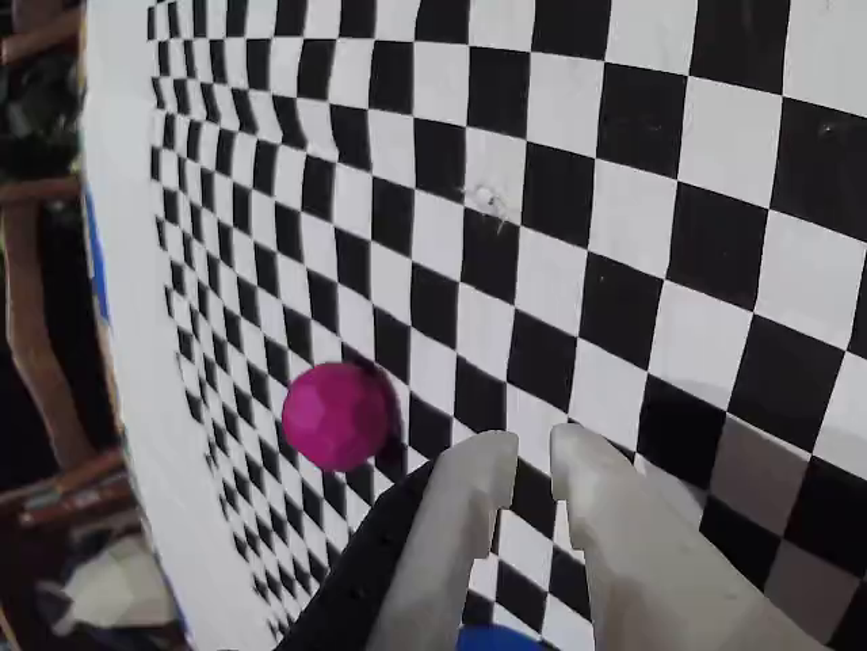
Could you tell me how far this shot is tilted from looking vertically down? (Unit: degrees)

54 deg.

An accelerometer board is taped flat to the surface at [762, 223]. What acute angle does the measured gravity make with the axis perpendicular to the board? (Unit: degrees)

0 deg.

